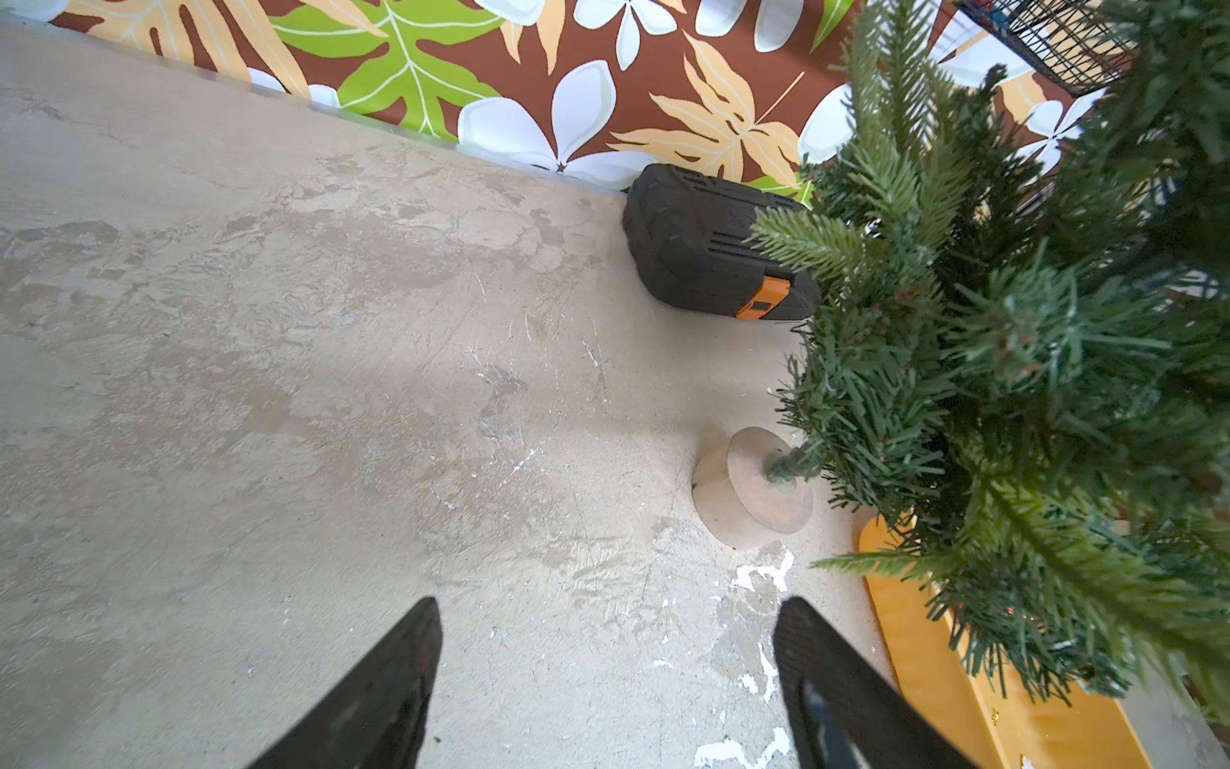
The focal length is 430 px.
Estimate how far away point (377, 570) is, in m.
0.235
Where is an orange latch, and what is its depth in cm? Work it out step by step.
Position in the image: (765, 299)
Endpoints: (750, 319), (781, 279)
Apparent size = √((781 − 750)² + (319 − 279)²) = 51 px
Physical size ≈ 5.0 cm
Distance from the camera = focal length × physical size / apparent size = 430 × 5.0 / 51 = 42.2 cm
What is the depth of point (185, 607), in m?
0.199
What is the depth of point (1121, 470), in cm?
10.6
